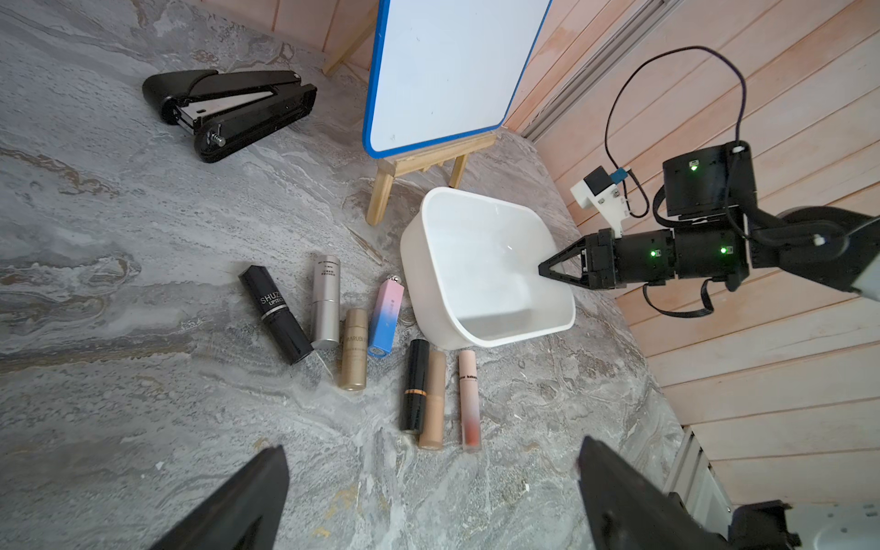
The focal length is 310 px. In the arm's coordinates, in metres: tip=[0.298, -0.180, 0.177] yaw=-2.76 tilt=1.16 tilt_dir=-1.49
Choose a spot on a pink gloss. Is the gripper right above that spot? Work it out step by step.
Pink gloss: pixel (468, 397)
Going straight down, the gripper lands at: (294, 482)
Error right in the picture ≈ 0.150 m
Error up in the picture ≈ 0.072 m
Picture right, in the arm's axes = (cos(yaw), sin(yaw)) = (cos(-2.76), sin(-2.76)) = (-0.928, -0.372)
Picture up, in the arm's axes = (-sin(yaw), cos(yaw)) = (0.372, -0.928)
Move = error right · picture right + error up · picture up = 0.150 · (-0.928, -0.372) + 0.072 · (0.372, -0.928) = (-0.112, -0.123) m
Target = tip + move = (0.298, -0.180) + (-0.112, -0.123) = (0.186, -0.303) m
Distance to move = √((-0.112)² + (-0.123)²) = 0.166 m
Lined up (within 0.02 m)? 0.166 ≥ 0.02, so no
